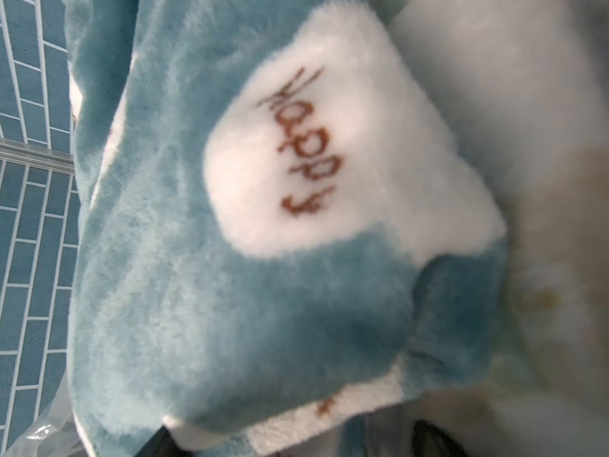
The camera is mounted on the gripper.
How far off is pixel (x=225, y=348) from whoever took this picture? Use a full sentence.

Relative to the camera, pixel (x=225, y=348) sits at a depth of 7.1cm.

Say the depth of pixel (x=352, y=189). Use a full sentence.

The camera is separated from pixel (x=352, y=189) by 6.5cm.

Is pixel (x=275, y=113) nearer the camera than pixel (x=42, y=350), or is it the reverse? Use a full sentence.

Weighing pixel (x=275, y=113) against pixel (x=42, y=350) for camera distance, the nearer is pixel (x=275, y=113).

